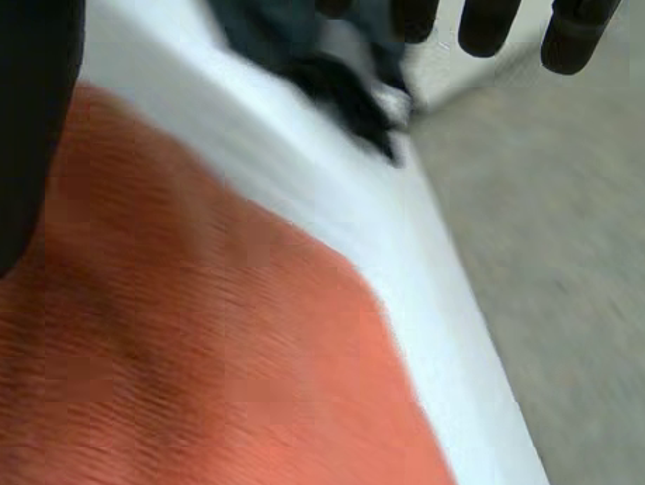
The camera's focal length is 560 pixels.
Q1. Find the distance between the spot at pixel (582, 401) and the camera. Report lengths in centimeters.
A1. 61.2 centimeters

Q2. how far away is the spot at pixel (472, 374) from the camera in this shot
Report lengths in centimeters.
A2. 54.4 centimeters

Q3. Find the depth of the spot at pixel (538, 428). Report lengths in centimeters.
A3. 62.7 centimeters

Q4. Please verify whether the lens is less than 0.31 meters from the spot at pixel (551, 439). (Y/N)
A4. N

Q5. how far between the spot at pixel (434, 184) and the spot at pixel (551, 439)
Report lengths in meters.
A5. 0.386 meters

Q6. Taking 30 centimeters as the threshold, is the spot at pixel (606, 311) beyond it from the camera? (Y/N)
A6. Y

